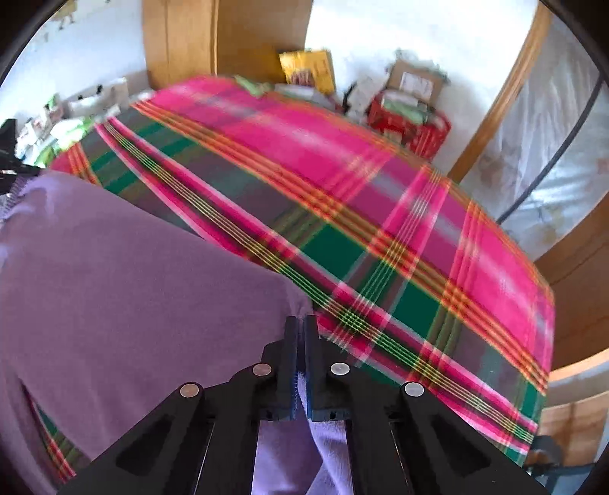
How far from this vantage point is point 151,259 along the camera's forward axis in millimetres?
133

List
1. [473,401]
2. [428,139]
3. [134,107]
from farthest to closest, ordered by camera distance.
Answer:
1. [428,139]
2. [134,107]
3. [473,401]

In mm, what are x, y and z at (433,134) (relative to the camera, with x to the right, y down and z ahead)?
(473, -460, 667)

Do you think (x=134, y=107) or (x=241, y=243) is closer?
(x=241, y=243)

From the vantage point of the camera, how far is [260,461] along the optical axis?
9.7 cm

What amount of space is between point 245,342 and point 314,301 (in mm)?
53

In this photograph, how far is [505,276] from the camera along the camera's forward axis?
0.19 metres

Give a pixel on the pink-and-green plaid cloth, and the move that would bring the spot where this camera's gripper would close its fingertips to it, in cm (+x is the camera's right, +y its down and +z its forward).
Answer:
[343,213], offset (3.2, -7.6, 6.3)

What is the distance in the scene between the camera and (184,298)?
12.7 centimetres

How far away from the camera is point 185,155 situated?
203mm

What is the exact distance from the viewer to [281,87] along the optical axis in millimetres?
945

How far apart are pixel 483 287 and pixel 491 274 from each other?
26 mm

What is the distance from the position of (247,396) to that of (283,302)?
0.07 m

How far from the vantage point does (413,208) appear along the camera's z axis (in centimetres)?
21.0

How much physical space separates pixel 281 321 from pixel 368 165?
0.614ft

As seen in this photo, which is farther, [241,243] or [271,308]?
[241,243]

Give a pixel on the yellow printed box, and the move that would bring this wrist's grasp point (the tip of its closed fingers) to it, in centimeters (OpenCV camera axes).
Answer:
(307, 71), offset (1.8, -91.7, 69.3)

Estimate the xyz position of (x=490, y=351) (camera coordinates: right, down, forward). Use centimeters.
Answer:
(16.6, 8.0, 14.9)

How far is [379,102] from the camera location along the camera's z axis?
2.297 feet
